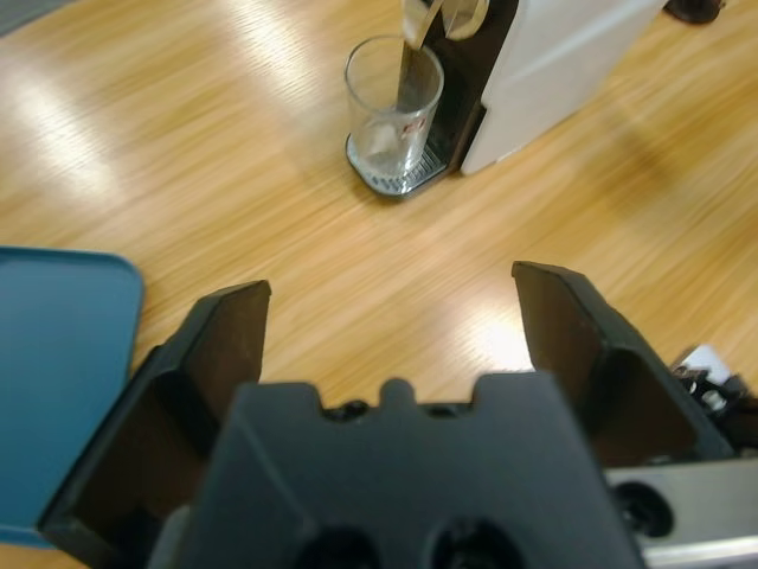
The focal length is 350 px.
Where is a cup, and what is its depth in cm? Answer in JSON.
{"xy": [398, 89], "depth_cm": 31.8}
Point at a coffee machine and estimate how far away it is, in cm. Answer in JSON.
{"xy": [525, 62], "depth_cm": 23.2}
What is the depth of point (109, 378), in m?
0.29
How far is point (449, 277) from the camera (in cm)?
34.2
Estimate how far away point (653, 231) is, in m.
0.37
